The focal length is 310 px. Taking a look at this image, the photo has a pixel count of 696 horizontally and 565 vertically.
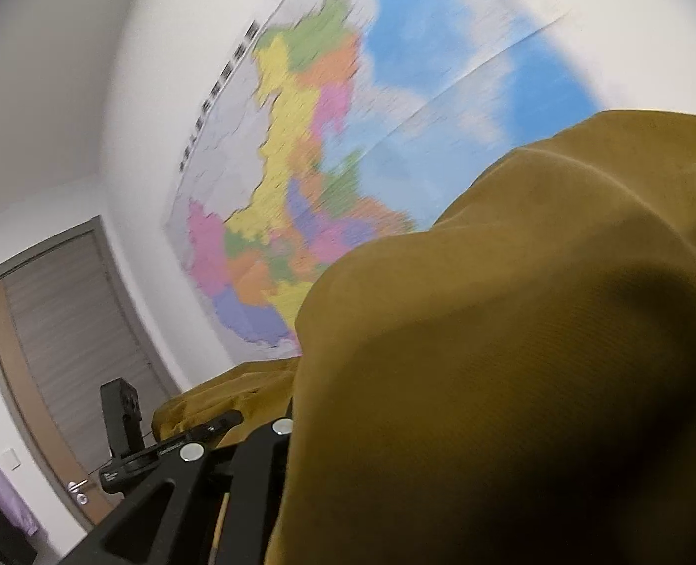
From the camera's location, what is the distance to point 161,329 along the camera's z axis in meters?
1.26

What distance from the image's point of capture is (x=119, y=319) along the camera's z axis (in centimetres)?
121.3

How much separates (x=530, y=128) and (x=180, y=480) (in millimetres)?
325

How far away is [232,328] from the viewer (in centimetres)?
71.3

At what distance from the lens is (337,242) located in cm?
40.2

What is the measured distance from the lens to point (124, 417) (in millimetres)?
217

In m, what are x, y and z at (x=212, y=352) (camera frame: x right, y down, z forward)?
(-0.426, 0.215, 0.881)

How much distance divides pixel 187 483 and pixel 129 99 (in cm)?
117.6

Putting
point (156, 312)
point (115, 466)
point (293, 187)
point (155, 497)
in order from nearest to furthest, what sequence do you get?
1. point (155, 497)
2. point (115, 466)
3. point (293, 187)
4. point (156, 312)

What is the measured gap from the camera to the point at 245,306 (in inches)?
24.56

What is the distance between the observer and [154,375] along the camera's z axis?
1.24 m

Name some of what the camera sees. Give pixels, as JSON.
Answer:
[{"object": "grey-brown door", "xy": [68, 349]}]

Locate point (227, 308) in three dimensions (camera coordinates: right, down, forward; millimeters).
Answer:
(-284, 59, 683)

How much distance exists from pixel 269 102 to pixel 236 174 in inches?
5.87

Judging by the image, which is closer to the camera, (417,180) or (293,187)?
(417,180)

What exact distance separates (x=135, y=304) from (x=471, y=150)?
1.60 metres

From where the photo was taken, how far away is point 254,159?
440 mm

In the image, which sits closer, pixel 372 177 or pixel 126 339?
pixel 372 177
